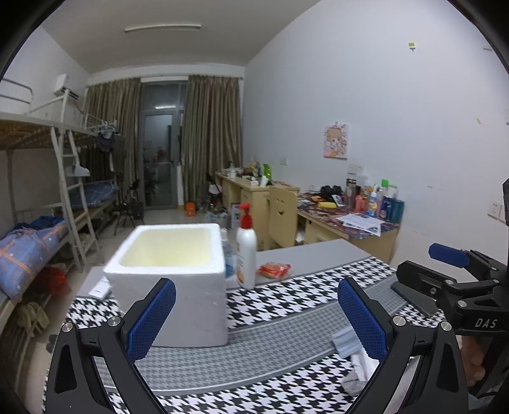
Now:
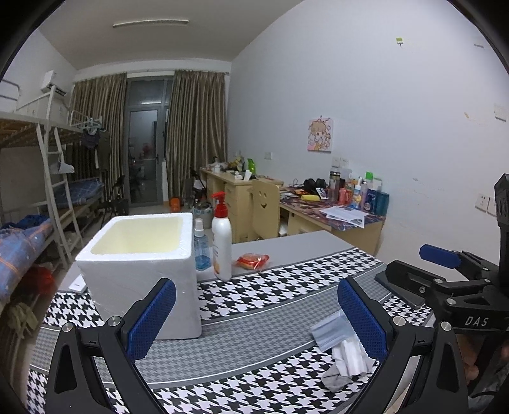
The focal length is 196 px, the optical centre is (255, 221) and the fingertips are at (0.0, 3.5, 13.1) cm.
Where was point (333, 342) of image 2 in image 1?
[353, 349]
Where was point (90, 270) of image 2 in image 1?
[119, 282]
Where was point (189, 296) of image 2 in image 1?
[220, 307]
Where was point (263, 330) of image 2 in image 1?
[286, 337]
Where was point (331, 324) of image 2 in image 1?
[352, 332]
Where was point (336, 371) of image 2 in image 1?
[355, 377]
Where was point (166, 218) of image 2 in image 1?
[193, 229]
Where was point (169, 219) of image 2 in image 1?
[196, 230]
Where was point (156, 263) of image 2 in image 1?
[190, 277]
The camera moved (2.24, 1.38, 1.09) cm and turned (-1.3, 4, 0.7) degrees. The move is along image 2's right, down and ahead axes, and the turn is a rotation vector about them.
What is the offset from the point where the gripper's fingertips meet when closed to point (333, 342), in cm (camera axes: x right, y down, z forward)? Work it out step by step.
In image 1: (353, 349)
Lens distortion: too large to triangulate
Estimated depth ≈ 22.8 cm
Right of the camera ≈ 11.3 cm
Down from the camera ≈ 17.4 cm
From the fingertips = (right, down, depth) - fingertips = (11.3, 17.4, 22.8) - (0.0, 3.5, 13.1) = (11.3, 13.9, 9.7) cm
Between the fingers? no
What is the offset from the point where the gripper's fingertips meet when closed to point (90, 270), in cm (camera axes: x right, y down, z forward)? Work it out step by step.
In image 1: (119, 282)
Lens distortion: noticeable, but triangulation still works here
Without the rotation = (119, 282) rotated by (1.3, -4, -0.7) degrees = (100, 282)
Shift in y = 282 - 270 = 12 px
Pixels from centre = 282 - 221 = 61 px
Depth = (focal length · move down - pixels from centre · move ahead) / shift = (196 · 1.38 - 61 · 1.09) / 12 = (270.48 - 66.49) / 12 = 203.99 / 12 = 17.0 cm
Right of the camera ≈ -20.1 cm
Down from the camera ≈ 6.0 cm
From the fingertips = (right, down, depth) - fingertips = (-20.1, 6.0, 17.0) - (0.0, 3.5, 13.1) = (-20.1, 2.5, 3.9) cm
Between the fingers? no
